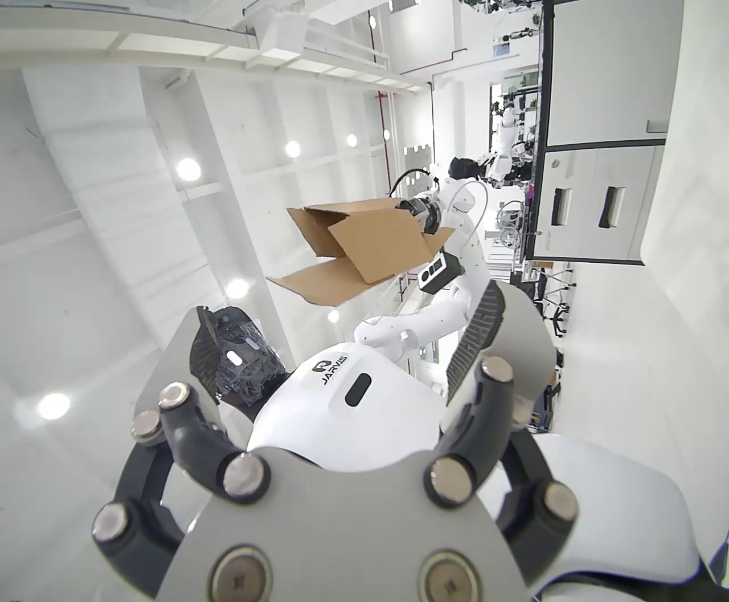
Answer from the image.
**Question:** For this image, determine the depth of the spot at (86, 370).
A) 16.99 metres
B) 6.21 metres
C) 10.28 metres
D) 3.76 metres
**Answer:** D

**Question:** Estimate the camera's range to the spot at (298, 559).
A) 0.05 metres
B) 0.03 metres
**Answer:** A

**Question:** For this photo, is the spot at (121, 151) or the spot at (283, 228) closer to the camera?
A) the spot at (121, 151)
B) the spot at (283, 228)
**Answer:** A

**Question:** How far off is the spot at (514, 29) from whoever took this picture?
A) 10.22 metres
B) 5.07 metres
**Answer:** B

